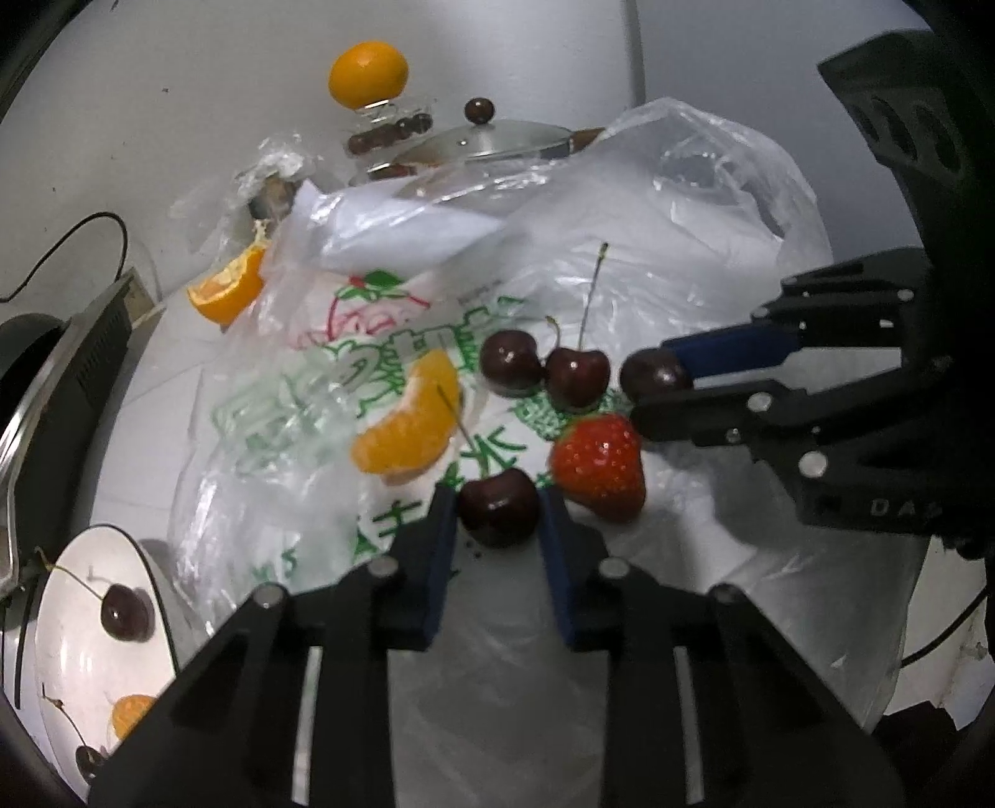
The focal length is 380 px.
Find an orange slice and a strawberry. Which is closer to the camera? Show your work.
Orange slice: pixel (409, 439), depth ≈ 13.5 cm
Strawberry: pixel (596, 461), depth ≈ 11.1 cm
Comparison: 11.1 < 13.5
Answer: strawberry
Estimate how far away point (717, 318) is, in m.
0.167
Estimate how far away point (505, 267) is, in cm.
17.5
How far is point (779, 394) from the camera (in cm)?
8.5
